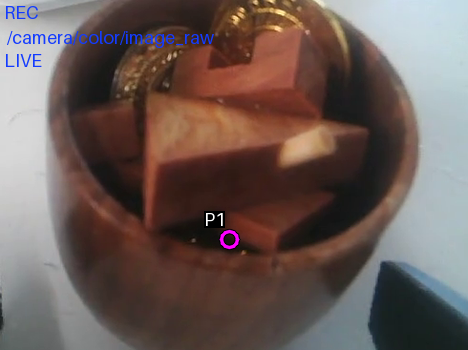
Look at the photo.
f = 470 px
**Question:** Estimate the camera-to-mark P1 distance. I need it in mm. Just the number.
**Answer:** 75

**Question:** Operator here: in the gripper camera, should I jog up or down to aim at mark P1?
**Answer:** up

